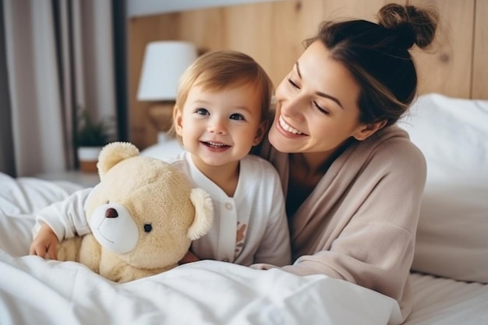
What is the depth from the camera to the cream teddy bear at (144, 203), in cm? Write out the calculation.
Edges: (167, 163), (113, 280)
Real size parallel to the image plane ≈ 23.1 cm
Size in the image = √((167 - 113)² + (280 - 163)²) = 129 px
Focal length ≈ 500 px
Distance = focal length × real size / size in the image = 500 × 23.1 / 129 = 89.5 cm
